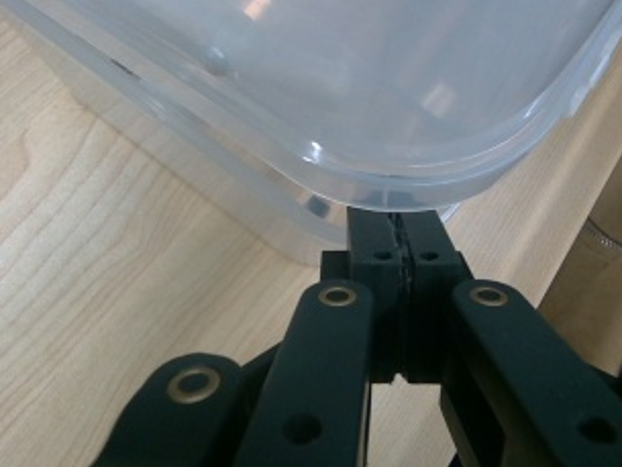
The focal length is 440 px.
Seen from the camera, the spot at pixel (88,202) lies at a depth of 0.216 m.
The image puts the spot at pixel (45,423) at a depth of 0.199 m.
The spot at pixel (56,160) and the spot at pixel (410,351) are 0.200 m apart.
The distance between the camera and the spot at pixel (151,317) comes out to 0.210 m.
Of the spot at pixel (109,282) and the spot at pixel (410,351), the more distant from the viewpoint is the spot at pixel (109,282).
From the lens, the spot at pixel (56,160) is about 0.218 m away.
The distance from the spot at pixel (96,107) to the spot at pixel (45,423) is 0.142 m.
